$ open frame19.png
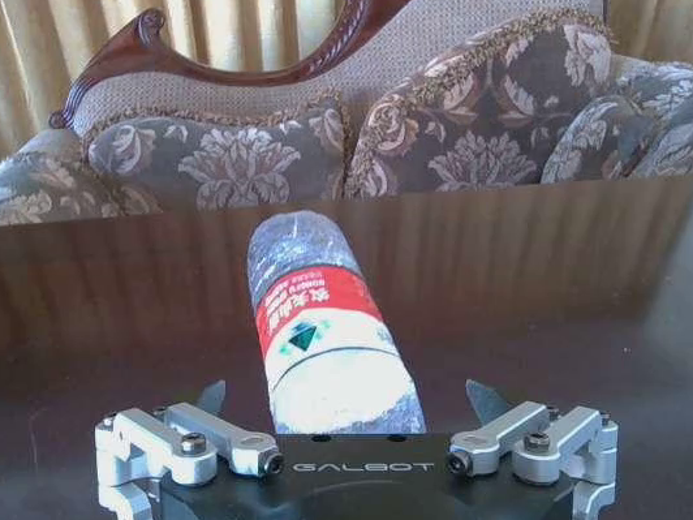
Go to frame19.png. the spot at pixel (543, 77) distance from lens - 138.6 cm
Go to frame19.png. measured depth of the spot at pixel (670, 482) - 23.4 cm
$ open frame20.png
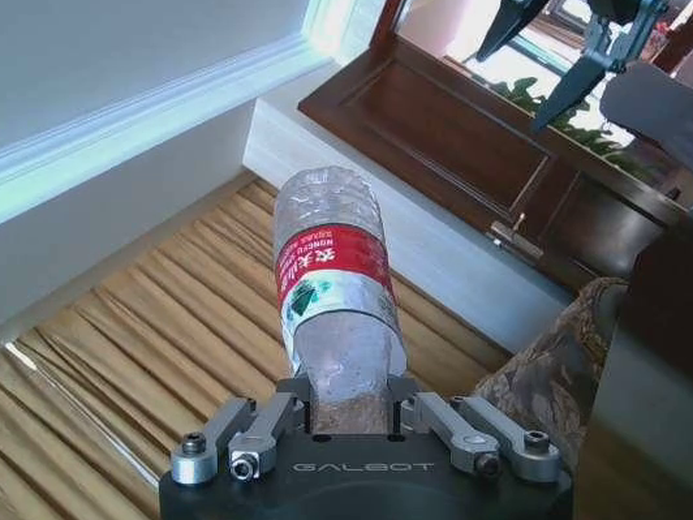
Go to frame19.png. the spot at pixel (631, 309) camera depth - 34.2 cm
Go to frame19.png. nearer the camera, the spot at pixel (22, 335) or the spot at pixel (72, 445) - the spot at pixel (72, 445)
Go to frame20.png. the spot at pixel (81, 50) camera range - 175.8 cm
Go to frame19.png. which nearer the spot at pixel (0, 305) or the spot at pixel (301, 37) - the spot at pixel (0, 305)
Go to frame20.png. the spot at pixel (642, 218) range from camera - 244.5 cm
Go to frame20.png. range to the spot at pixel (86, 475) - 191.6 cm
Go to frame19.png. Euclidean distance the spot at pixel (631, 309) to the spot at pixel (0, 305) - 43.0 cm
